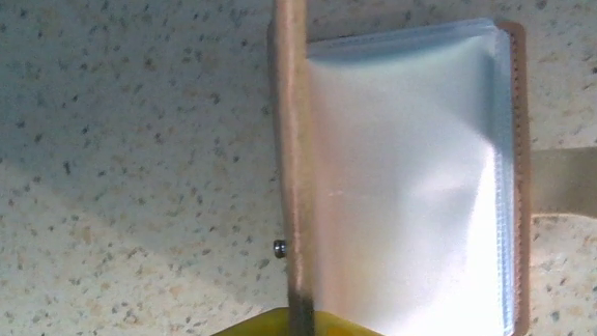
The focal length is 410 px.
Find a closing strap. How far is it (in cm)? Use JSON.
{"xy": [580, 182], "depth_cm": 12.4}
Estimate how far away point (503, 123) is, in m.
0.108
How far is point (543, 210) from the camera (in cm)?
13.1
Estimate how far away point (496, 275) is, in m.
0.113
